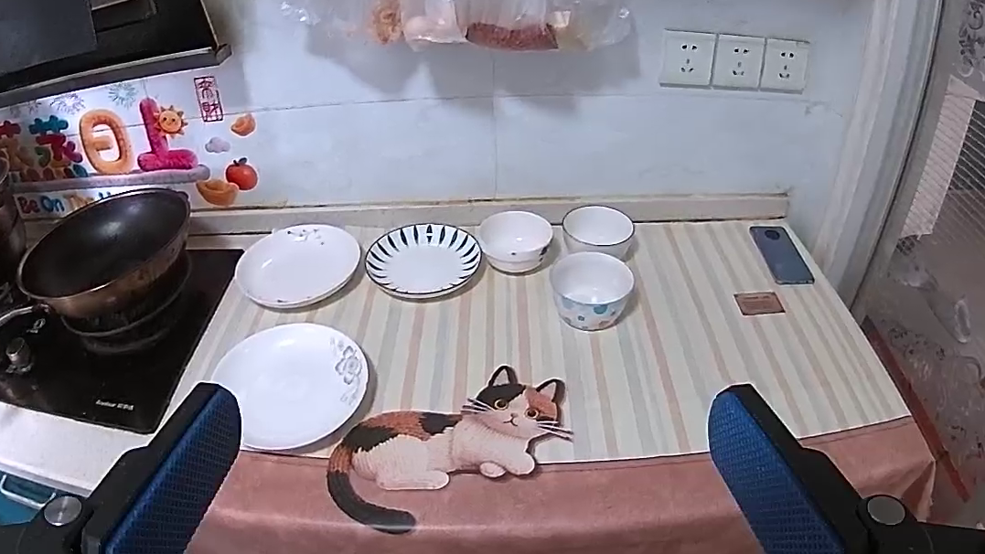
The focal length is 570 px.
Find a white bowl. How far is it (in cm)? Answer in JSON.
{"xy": [511, 238], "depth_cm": 94.8}
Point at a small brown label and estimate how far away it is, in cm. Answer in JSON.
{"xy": [754, 304], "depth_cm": 81.8}
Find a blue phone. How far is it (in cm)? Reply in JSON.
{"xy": [780, 254], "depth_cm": 91.5}
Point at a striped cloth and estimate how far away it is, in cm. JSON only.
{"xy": [643, 382], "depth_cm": 71.0}
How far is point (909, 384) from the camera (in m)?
0.719
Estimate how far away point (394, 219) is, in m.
1.017
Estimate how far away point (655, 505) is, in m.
0.555
